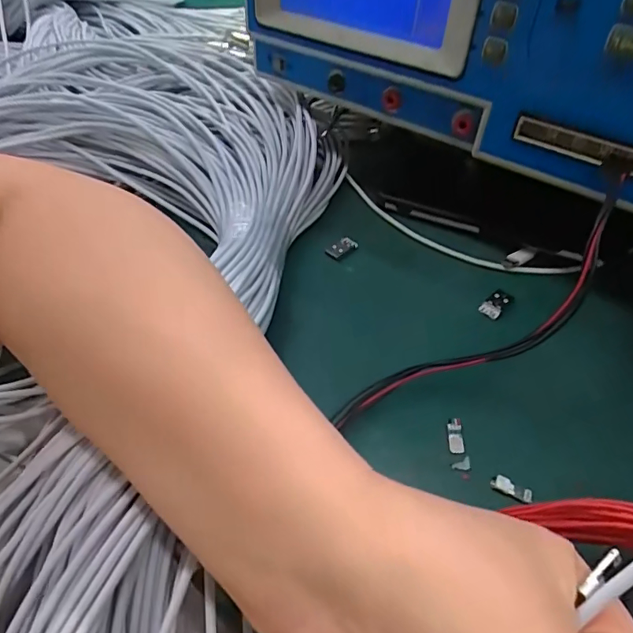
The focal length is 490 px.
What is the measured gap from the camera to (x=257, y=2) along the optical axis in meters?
0.336

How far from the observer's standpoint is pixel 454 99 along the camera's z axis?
0.275 metres

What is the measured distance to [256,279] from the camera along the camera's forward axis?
10.54 inches

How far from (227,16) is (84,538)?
1.978ft

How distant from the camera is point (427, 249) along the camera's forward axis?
0.326m

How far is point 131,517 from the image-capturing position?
0.610 feet

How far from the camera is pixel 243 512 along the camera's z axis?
0.128 meters

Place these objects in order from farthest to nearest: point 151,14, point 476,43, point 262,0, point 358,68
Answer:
point 151,14, point 262,0, point 358,68, point 476,43

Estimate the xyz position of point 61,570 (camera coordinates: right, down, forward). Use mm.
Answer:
(-96, 95, 182)

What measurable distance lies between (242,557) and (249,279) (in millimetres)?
161

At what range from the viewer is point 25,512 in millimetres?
206

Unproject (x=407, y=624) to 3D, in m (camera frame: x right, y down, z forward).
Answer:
(0.020, 0.068, 0.107)

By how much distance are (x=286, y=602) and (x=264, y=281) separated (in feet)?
0.590

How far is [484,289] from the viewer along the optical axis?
11.60 inches

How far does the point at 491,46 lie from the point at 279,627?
270 millimetres

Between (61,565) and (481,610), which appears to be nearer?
(481,610)

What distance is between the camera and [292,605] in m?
0.118

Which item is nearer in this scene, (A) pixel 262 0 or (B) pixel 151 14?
(A) pixel 262 0

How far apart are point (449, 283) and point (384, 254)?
0.160ft

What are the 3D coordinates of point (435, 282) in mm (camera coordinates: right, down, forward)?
(75, -22, 306)

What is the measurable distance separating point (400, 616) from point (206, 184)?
286 millimetres

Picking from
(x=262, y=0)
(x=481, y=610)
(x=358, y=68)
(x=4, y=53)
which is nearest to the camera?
(x=481, y=610)

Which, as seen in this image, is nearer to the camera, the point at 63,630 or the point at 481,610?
the point at 481,610
